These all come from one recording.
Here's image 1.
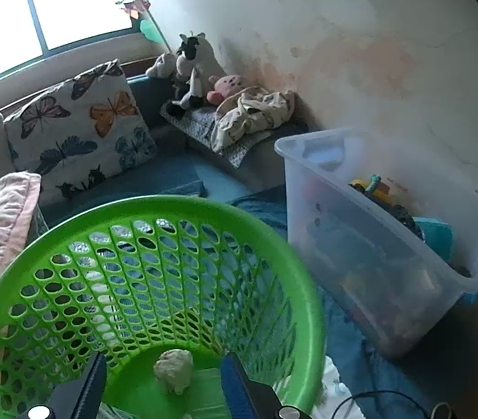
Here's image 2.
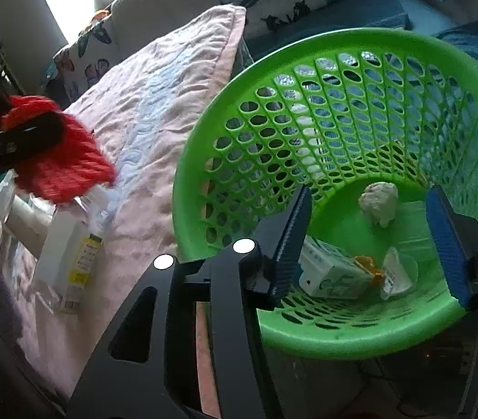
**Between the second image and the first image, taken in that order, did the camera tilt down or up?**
up

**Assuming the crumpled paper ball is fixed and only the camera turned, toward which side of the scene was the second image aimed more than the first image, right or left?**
left

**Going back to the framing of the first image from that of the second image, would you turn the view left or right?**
right

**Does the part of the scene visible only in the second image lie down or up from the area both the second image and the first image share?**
down

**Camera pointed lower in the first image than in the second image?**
no

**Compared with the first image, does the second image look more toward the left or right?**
left

